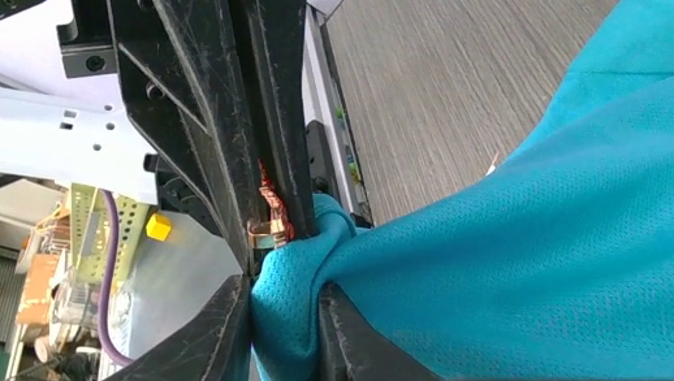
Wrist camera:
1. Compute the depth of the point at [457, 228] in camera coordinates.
about 15.5 cm
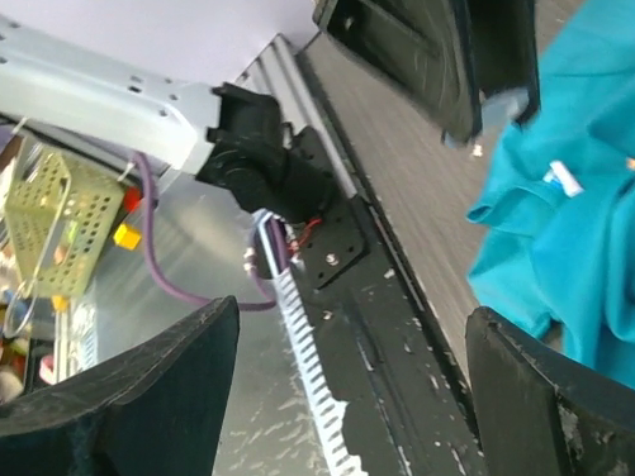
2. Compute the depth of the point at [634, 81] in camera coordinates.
about 35.7 cm
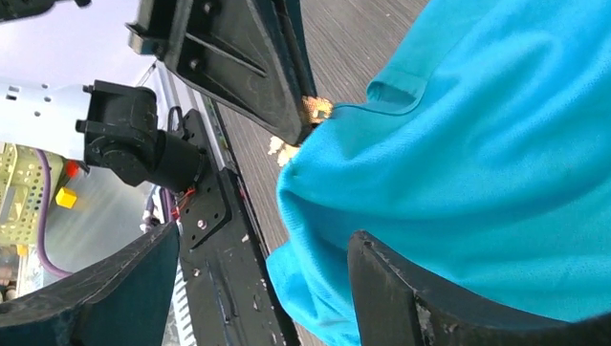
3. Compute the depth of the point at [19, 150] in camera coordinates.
about 68.2 cm
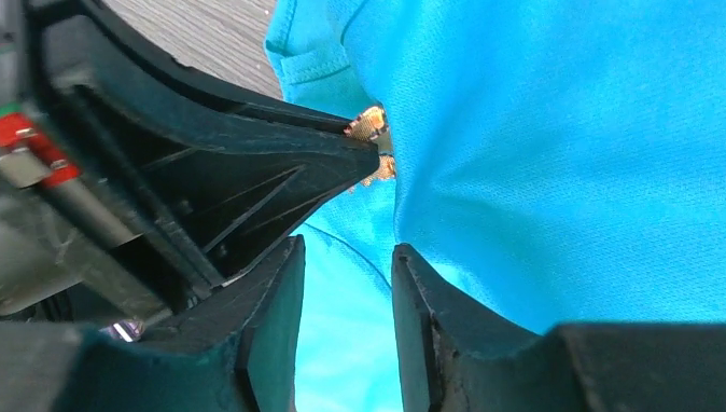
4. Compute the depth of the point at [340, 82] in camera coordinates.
about 23.3 cm
